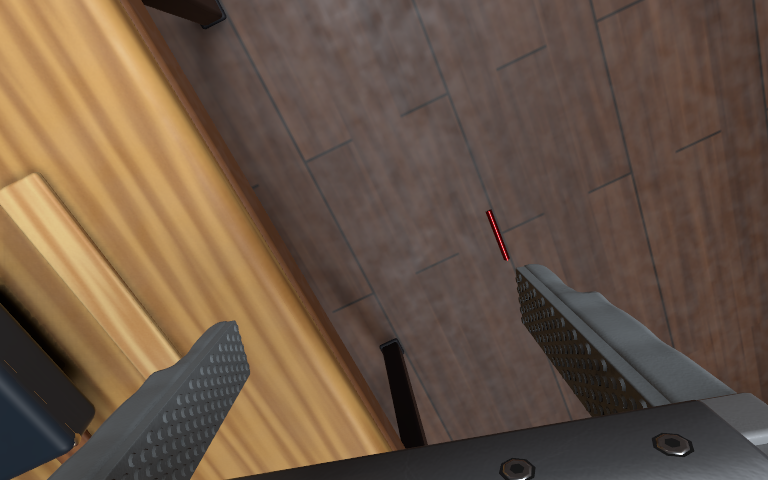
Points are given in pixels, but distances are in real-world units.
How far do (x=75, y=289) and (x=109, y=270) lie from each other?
0.105 feet

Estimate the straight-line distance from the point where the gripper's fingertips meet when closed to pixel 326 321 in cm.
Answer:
32.2

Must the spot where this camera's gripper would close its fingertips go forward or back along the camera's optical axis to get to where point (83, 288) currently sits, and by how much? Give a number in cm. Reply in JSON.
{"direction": "forward", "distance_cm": 18.9}

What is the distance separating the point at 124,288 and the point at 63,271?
46 mm

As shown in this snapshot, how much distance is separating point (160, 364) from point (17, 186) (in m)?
0.178

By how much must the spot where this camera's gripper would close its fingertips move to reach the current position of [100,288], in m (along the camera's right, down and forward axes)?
(-0.228, 0.007, 0.191)

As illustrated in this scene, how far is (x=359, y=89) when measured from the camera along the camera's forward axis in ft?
3.592

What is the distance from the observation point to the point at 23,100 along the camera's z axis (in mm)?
327

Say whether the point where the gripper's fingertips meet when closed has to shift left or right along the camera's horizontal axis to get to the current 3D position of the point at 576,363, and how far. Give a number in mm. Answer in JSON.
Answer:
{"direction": "right", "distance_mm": 53}

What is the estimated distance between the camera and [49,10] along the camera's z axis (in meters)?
0.310

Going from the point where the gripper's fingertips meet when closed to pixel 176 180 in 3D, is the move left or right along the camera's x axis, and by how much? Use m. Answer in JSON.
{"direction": "left", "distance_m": 0.160}

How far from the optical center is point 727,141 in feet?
4.132

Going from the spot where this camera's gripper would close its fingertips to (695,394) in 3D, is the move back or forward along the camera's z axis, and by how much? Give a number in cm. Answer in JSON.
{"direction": "back", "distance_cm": 9.8}

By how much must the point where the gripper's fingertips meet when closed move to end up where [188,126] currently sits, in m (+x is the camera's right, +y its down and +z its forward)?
(-0.150, -0.120, 0.174)

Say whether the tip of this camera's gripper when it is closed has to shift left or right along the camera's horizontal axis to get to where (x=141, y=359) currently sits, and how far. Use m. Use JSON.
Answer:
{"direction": "left", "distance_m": 0.209}

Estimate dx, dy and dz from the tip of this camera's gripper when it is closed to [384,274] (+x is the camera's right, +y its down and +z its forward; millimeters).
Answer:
(3, 63, 1091)

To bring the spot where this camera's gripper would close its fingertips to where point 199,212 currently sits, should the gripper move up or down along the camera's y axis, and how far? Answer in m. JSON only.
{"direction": "up", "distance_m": 0.055}

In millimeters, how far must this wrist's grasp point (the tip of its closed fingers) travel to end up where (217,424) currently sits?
68

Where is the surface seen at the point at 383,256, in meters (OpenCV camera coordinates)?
(-0.001, 0.045, 1.254)

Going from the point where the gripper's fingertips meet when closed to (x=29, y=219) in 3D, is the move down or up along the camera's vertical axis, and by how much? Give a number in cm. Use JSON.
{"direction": "up", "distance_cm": 4.8}
